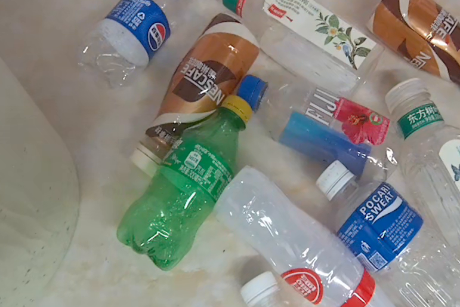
distance from the green bottle @ <163, 218> to the frosted white bottle @ <453, 190>? approx. 0.248 m
Compared to 0.07 m, is the green bottle @ <163, 218> wider? Reply YES or NO. NO
From the image, estimate how long the green bottle @ <163, 218> really is. approx. 0.185 m
